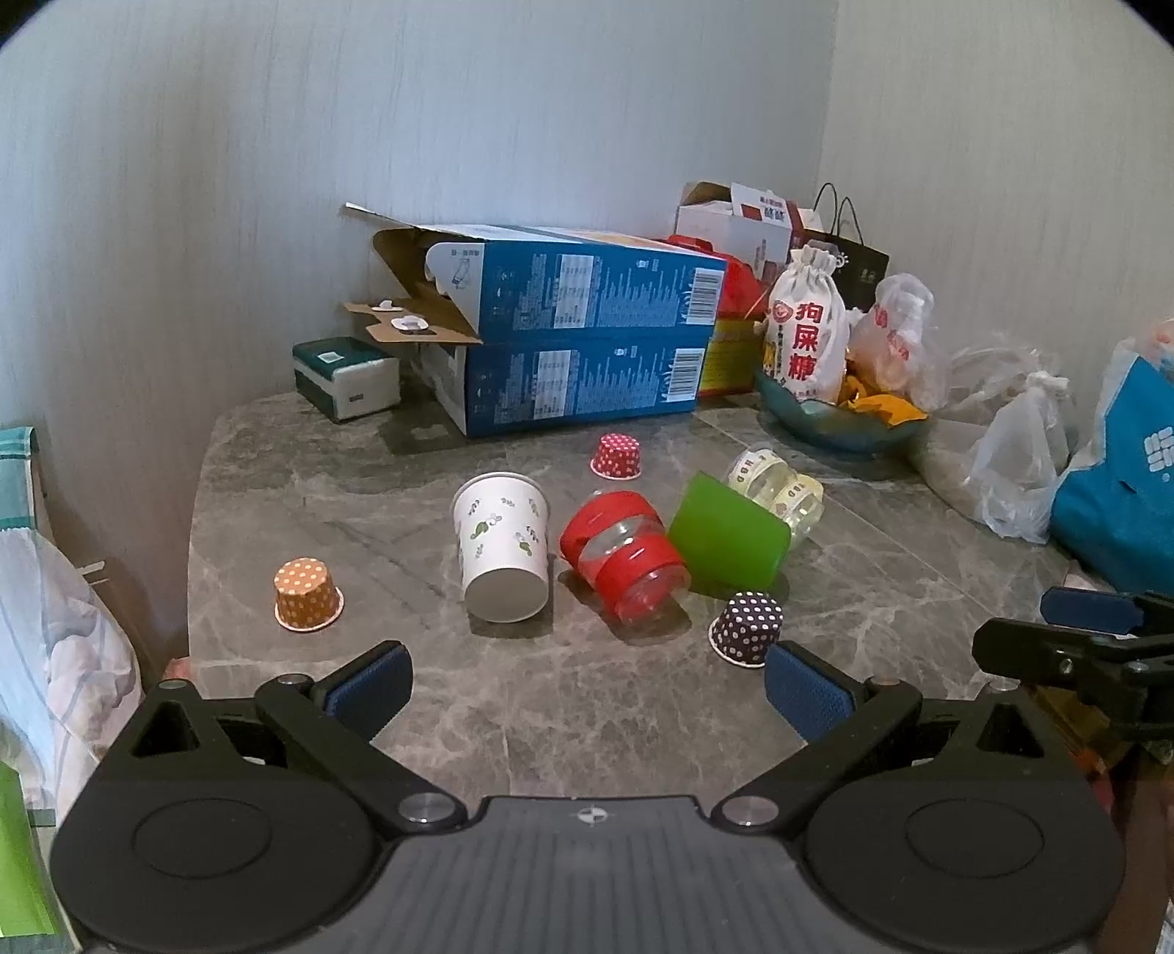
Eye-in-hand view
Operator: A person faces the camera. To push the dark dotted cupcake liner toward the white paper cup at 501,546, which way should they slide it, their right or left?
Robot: right
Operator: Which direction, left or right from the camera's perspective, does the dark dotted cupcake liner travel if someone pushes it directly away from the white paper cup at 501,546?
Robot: right
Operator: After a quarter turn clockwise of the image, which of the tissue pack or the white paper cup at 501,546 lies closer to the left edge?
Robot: the white paper cup
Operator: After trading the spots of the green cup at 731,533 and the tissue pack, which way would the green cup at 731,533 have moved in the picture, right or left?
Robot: left
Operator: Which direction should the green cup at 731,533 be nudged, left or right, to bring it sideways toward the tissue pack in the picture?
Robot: left
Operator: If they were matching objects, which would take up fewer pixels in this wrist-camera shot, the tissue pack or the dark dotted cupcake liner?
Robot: the tissue pack
